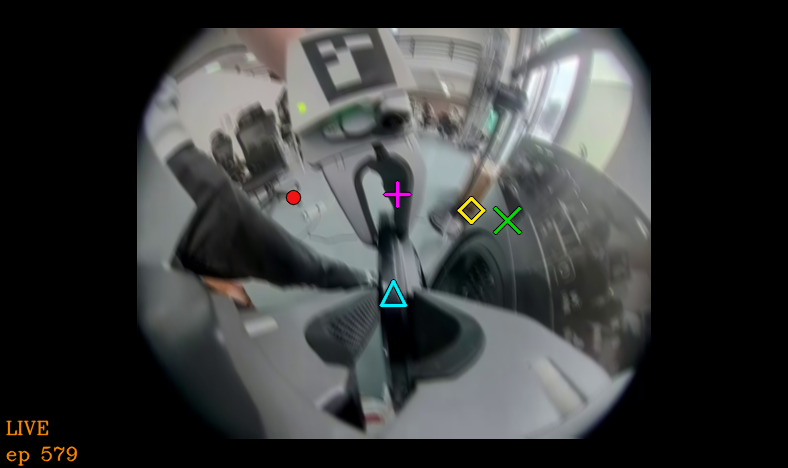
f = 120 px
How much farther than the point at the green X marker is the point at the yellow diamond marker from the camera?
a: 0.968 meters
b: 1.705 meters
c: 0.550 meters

a

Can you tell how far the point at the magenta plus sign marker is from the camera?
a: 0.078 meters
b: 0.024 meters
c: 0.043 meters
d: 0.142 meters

d

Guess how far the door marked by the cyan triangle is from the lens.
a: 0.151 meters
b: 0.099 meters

b

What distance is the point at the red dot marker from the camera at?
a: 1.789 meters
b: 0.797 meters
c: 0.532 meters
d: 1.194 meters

d

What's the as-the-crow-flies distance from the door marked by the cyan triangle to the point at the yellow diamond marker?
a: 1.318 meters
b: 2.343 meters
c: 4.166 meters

a

